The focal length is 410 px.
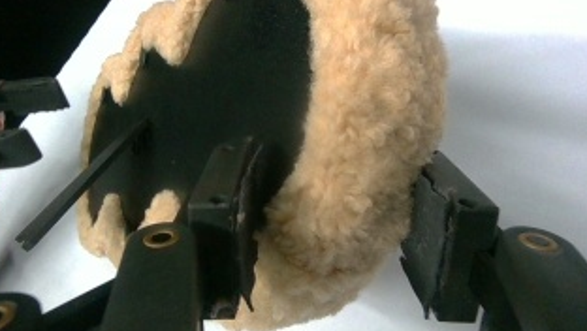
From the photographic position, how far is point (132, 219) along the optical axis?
194mm

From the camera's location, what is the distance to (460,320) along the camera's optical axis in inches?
3.15

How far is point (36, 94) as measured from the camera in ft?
0.923

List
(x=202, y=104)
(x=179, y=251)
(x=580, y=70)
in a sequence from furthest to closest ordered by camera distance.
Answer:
(x=580, y=70) > (x=202, y=104) > (x=179, y=251)

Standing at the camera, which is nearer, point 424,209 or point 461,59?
point 424,209

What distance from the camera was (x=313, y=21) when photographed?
0.090 meters

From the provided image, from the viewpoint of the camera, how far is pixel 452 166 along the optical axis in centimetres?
8.9

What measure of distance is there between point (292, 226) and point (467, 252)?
3.6cm

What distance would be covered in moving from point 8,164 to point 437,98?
0.253 meters

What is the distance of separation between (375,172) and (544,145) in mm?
120

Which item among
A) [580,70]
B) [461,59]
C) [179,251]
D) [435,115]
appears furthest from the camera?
[461,59]

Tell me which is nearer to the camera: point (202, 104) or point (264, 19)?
point (264, 19)

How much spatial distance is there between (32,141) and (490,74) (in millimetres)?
255

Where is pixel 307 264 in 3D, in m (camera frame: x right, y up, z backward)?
(0.003, -0.022, -0.091)

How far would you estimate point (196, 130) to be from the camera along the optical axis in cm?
15.5

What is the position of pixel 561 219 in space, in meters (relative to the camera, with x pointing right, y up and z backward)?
(0.100, -0.020, -0.154)

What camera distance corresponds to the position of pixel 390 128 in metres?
0.082

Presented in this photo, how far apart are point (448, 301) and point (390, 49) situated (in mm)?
50

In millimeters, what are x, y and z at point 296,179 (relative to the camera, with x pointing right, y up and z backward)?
(1, -3, -92)

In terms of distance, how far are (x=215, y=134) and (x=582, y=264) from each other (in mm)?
106

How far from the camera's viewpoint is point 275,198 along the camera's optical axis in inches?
3.77

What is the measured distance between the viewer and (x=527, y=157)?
0.170 m

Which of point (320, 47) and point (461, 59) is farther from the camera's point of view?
point (461, 59)
